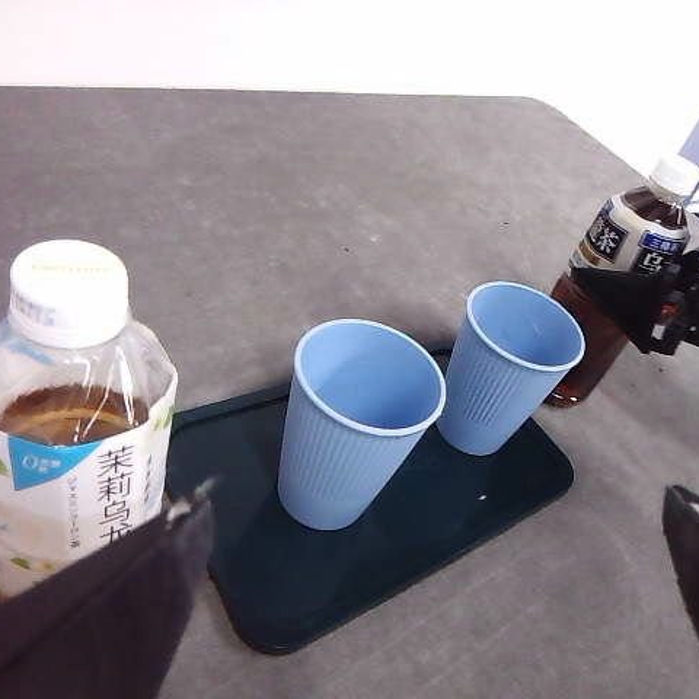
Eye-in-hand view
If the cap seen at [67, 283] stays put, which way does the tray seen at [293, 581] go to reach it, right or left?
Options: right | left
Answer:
left
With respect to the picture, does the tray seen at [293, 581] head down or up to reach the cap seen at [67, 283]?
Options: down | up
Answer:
up
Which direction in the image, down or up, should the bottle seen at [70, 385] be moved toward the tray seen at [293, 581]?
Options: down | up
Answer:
down
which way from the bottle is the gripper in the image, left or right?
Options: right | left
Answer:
right
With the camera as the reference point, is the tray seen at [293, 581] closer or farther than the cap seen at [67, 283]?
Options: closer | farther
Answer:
farther
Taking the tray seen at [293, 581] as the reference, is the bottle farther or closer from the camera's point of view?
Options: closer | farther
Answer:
closer
